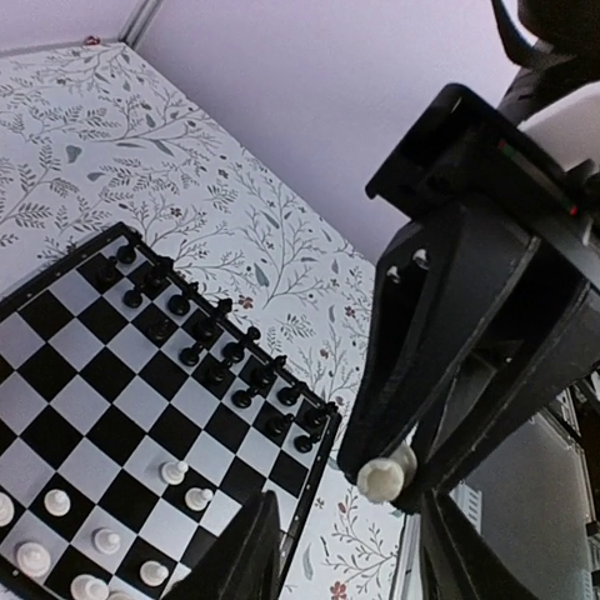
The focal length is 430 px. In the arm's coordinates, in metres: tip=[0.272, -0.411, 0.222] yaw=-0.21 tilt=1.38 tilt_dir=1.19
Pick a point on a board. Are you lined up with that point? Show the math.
Board: at (79, 400)
Spot straight below the gripper: (129, 576)
Offset right in the picture ≈ -0.066 m
Offset up in the picture ≈ 0.096 m
Picture right, in the arm's axes = (cos(yaw), sin(yaw)) = (cos(-0.21), sin(-0.21)) = (0.978, -0.208)
Picture up, in the arm's axes = (-sin(yaw), cos(yaw)) = (0.208, 0.978)
Move = offset right × picture right + offset up × picture up = -0.066 × (0.978, -0.208) + 0.096 × (0.208, 0.978) = (-0.045, 0.108) m
Goal = tip + move = (0.272, -0.411) + (-0.045, 0.108) = (0.227, -0.303) m
Distance to move = √((-0.045)² + 0.108²) = 0.117 m
Lined up (within 0.02 m)? 0.117 ≥ 0.02, so no
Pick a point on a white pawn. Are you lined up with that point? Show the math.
White pawn: at (173, 471)
Spot straight below the gripper: (129, 576)
Offset right in the picture ≈ 0.009 m
Offset up in the picture ≈ 0.076 m
Picture right, in the arm's axes = (cos(yaw), sin(yaw)) = (cos(-0.21), sin(-0.21)) = (0.978, -0.208)
Picture up, in the arm's axes = (-sin(yaw), cos(yaw)) = (0.208, 0.978)
Move = offset right × picture right + offset up × picture up = 0.009 × (0.978, -0.208) + 0.076 × (0.208, 0.978) = (0.025, 0.072) m
Goal = tip + move = (0.272, -0.411) + (0.025, 0.072) = (0.297, -0.339) m
Distance to move = √(0.025² + 0.072²) = 0.076 m
Lined up (within 0.02 m)? 0.076 ≥ 0.02, so no
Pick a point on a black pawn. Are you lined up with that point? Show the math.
Black pawn: at (190, 355)
Spot straight below the gripper: (129, 576)
Offset right in the picture ≈ -0.003 m
Offset up in the picture ≈ 0.171 m
Picture right, in the arm's axes = (cos(yaw), sin(yaw)) = (cos(-0.21), sin(-0.21)) = (0.978, -0.208)
Picture up, in the arm's axes = (-sin(yaw), cos(yaw)) = (0.208, 0.978)
Move = offset right × picture right + offset up × picture up = -0.003 × (0.978, -0.208) + 0.171 × (0.208, 0.978) = (0.033, 0.168) m
Goal = tip + move = (0.272, -0.411) + (0.033, 0.168) = (0.305, -0.243) m
Distance to move = √(0.033² + 0.168²) = 0.171 m
Lined up (within 0.02 m)? 0.171 ≥ 0.02, so no
